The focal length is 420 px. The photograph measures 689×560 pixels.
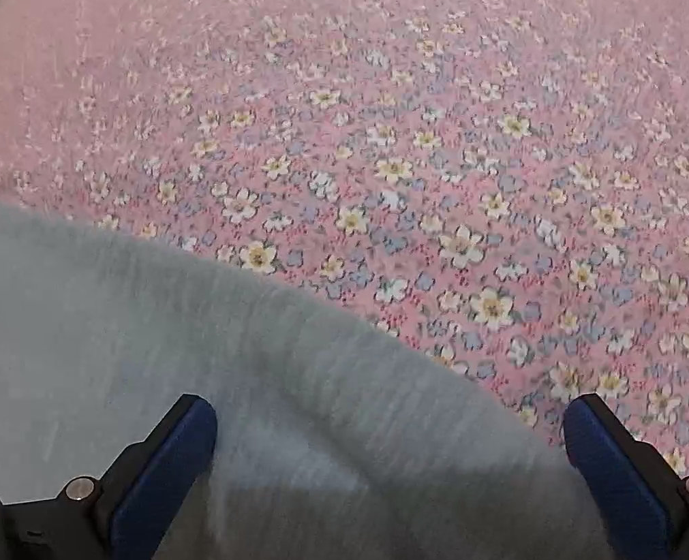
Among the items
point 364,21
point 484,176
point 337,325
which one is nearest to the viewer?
point 337,325

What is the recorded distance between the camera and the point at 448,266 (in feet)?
0.413

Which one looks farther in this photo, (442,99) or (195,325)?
(442,99)

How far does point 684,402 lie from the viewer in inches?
3.74

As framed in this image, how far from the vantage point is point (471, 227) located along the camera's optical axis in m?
0.130

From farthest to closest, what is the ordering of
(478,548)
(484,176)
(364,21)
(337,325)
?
(364,21)
(484,176)
(337,325)
(478,548)

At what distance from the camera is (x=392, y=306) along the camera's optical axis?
0.403 ft

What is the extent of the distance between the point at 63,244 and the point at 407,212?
127mm

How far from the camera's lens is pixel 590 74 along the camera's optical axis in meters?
0.155

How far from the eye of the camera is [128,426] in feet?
0.339

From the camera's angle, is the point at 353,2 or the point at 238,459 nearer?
the point at 238,459

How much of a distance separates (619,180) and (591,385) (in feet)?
0.267

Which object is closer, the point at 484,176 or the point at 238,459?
the point at 238,459

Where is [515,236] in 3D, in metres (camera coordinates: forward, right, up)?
(0.127, 0.055, 0.014)

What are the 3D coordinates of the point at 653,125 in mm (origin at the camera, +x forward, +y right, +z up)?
(139, 136, 70)

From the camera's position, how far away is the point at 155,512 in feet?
0.235

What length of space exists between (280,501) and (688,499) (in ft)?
0.295

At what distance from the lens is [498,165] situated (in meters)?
0.139

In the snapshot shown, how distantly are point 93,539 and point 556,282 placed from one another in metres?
0.136

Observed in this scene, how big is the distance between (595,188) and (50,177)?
0.826 feet

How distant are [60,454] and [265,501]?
7.3 cm

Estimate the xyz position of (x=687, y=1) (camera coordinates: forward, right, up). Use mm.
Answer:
(189, 266, 228)

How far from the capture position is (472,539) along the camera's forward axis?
79 millimetres
